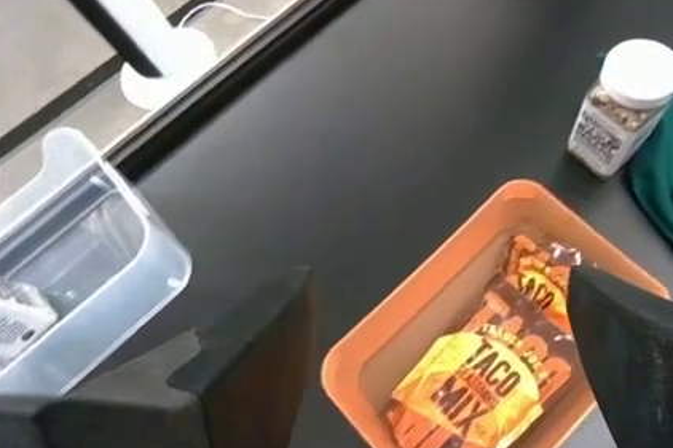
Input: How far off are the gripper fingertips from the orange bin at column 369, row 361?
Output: 26.5 cm.
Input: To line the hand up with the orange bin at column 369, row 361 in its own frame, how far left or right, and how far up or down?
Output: Go 3.0 cm to the left and 17.3 cm down.
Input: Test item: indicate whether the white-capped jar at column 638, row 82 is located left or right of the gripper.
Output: My answer: right.
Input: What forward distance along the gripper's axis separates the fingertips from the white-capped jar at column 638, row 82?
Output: Approx. 22.5 cm.
